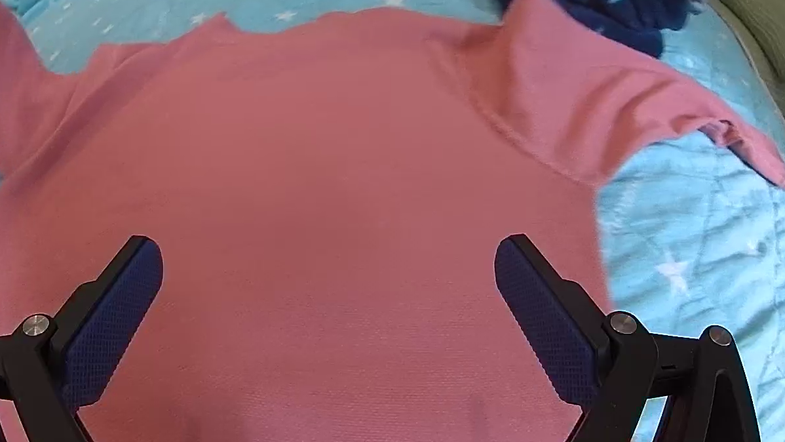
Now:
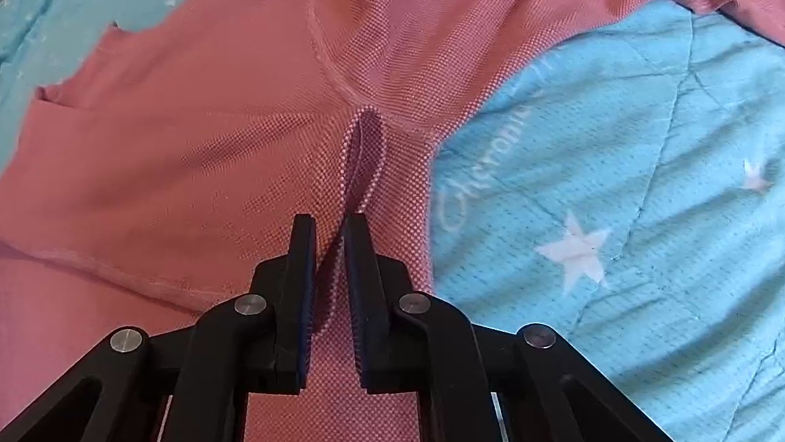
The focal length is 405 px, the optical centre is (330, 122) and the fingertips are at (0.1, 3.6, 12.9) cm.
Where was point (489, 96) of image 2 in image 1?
[617, 168]
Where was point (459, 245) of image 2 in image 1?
[611, 262]
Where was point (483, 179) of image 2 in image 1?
[618, 221]
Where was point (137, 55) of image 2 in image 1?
[253, 52]
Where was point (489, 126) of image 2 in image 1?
[615, 188]
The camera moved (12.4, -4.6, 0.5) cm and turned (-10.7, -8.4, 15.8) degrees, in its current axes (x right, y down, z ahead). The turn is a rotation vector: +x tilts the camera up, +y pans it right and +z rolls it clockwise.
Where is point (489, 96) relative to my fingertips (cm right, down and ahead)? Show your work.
In image 1: (617, 168)
Lens distortion: too large to triangulate
Estimated depth ~ 15.8 cm
Right of the camera ~ 6.6 cm
Down from the camera ~ -1.1 cm
From the fingertips = (right, down, depth) - fingertips = (6.6, -1.1, 15.8) - (0.1, 3.6, 12.9) = (6.5, -4.7, 2.9) cm
Between the fingers? no
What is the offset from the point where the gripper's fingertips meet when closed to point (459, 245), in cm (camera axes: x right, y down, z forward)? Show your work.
In image 1: (611, 262)
Lens distortion: too large to triangulate
Estimated depth ~ 13.5 cm
Right of the camera ~ 4.6 cm
Down from the camera ~ 4.4 cm
From the fingertips = (right, down, depth) - fingertips = (4.6, 4.4, 13.5) - (0.1, 3.6, 12.9) = (4.5, 0.8, 0.6) cm
Between the fingers? maybe
